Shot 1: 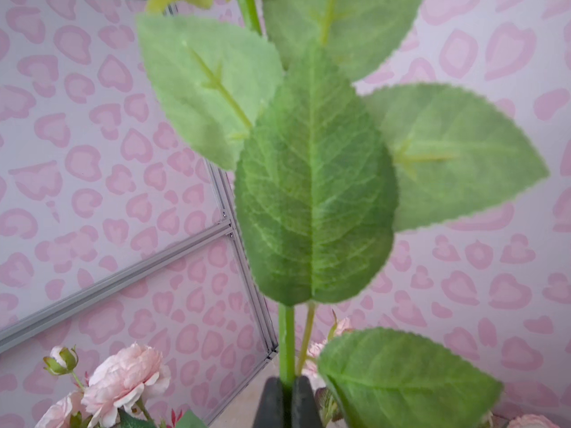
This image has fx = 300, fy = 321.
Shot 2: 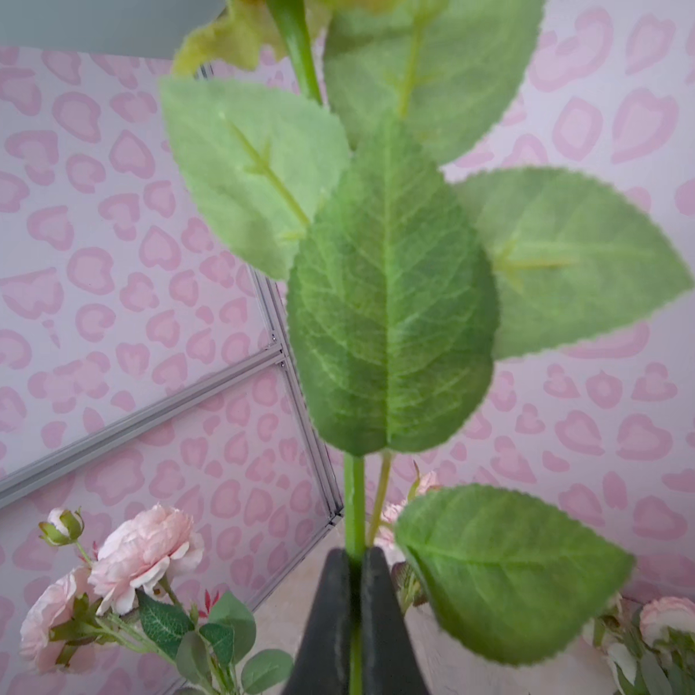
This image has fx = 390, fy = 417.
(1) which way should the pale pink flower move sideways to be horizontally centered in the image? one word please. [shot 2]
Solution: right
